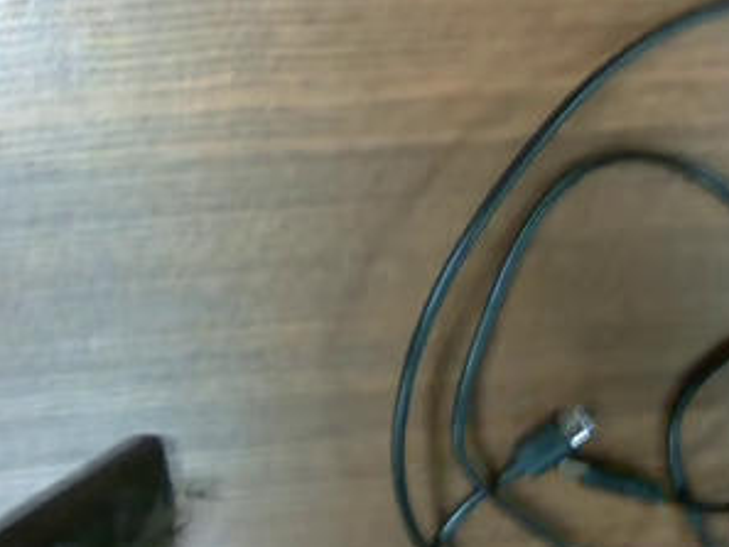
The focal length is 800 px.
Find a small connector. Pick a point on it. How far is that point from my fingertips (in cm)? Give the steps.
Where the fingertips would meet: at (459, 482), depth ≈ 9.5 cm
Small connector: at (560, 435), depth ≈ 21.4 cm
Ahead = object depth − fingertip depth = 21.4 − 9.5 = 11.9 cm
Right of the fingertips ≈ 2.6 cm
Down from the fingertips ≈ 2.9 cm
Total distance = √(ahead² + right² + down²) = √(11.9² + 2.6² + 2.9²) = 12.5 cm
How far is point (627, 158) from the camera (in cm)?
19.8
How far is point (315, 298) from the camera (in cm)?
20.3
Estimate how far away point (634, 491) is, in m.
0.218
